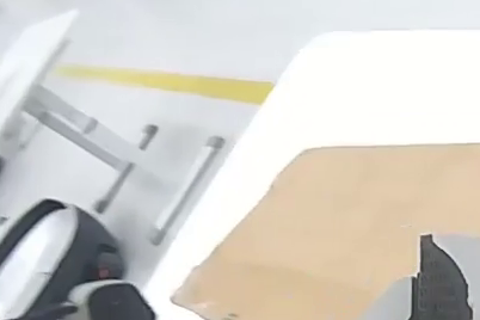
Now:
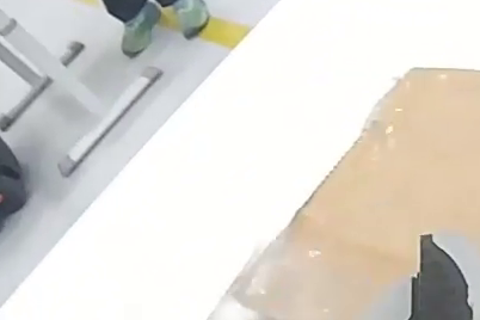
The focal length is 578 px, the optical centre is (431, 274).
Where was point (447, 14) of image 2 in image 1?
[404, 69]
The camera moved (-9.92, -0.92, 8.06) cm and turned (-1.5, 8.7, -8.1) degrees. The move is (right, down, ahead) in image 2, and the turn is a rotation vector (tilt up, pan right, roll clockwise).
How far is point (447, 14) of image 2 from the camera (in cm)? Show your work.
In image 1: (404, 69)
Lens distortion: small
Without the rotation = (404, 69) rotated by (1.5, -8.7, 8.1) degrees = (346, 40)
Disparity in x = 346 - 447 = -101 px
Pixels from centre = 346 - 431 = -85 px
Depth = (focal length * move right - pixels from centre * move ahead) / disparity = (578 * (-9.92) - (-85) * 8.06) / (-101) = (-5733.76 - (-685.1)) / (-101) = -5048.66 / (-101) = 50.0 cm
